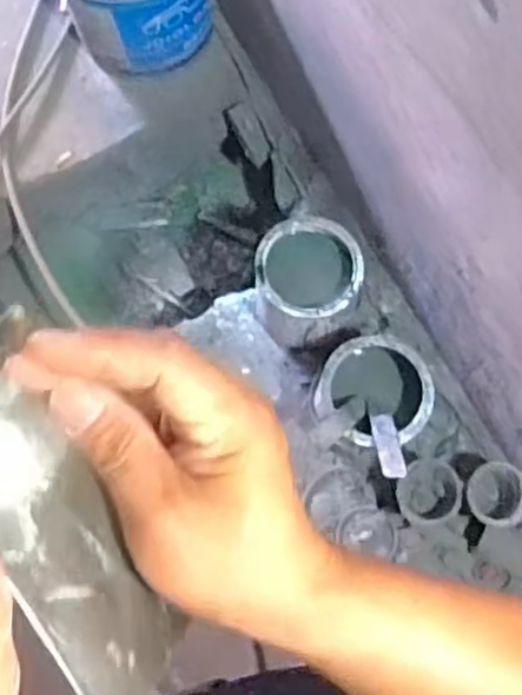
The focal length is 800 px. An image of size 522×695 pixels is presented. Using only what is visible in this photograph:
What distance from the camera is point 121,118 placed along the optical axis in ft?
5.13

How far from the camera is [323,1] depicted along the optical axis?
1081 mm

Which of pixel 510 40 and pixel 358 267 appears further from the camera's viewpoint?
pixel 358 267

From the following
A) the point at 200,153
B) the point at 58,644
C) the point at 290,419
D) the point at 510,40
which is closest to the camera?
the point at 58,644

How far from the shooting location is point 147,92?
1668 mm

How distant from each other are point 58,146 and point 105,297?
31.2cm

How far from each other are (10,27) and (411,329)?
1.00 metres

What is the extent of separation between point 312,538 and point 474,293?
87.8 centimetres

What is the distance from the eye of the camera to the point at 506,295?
1016 mm

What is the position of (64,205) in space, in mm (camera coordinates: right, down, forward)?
(-393, -284, 1600)

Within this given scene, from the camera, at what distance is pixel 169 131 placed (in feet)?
5.61

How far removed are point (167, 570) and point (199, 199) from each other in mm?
1529

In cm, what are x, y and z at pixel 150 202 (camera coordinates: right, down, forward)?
(-24.0, -31.6, 173.5)

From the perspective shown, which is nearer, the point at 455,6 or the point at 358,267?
the point at 455,6

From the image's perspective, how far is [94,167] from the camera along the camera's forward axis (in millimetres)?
1588

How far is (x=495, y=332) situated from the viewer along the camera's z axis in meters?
1.14

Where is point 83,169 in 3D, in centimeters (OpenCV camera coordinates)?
(-35.0, -35.1, 157.2)

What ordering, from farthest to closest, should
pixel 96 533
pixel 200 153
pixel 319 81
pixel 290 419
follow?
pixel 200 153, pixel 290 419, pixel 319 81, pixel 96 533

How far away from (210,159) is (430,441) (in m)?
0.79

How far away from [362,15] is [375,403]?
568 mm

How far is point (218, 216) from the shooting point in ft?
5.76

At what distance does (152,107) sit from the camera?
1.69 metres

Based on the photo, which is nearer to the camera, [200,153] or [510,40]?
[510,40]
